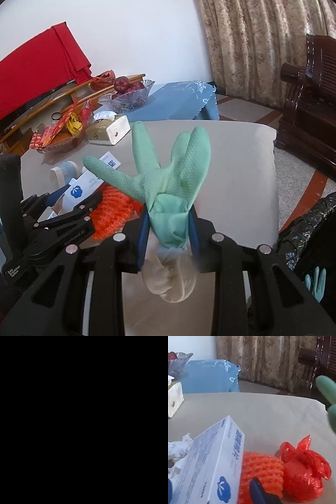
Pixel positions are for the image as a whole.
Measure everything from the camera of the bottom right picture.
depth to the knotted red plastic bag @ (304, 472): 14.9 cm
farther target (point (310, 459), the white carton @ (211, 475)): Point (310, 459)
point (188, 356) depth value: 51.8 cm
